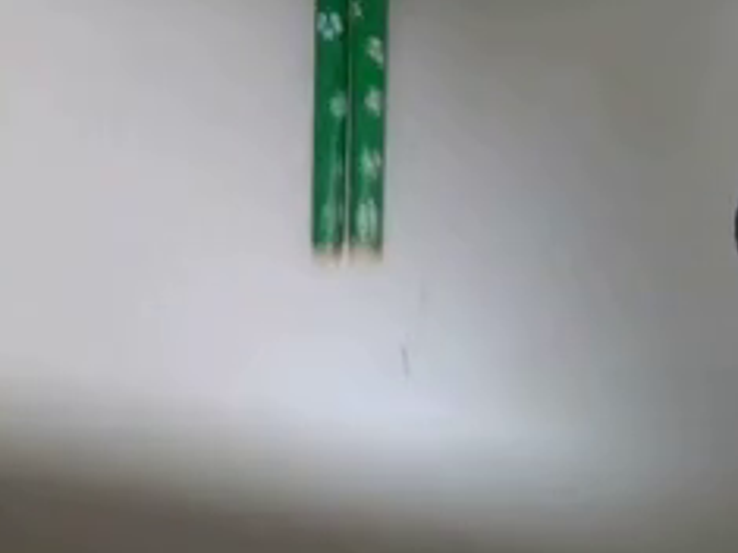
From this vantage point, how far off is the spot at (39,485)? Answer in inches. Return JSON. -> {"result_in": 10}
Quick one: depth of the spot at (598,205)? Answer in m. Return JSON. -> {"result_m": 0.21}
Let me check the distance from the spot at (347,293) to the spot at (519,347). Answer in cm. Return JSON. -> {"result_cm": 4}
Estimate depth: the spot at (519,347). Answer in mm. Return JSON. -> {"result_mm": 226}
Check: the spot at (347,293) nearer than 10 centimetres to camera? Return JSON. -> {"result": false}
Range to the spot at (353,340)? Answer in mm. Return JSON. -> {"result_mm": 228}
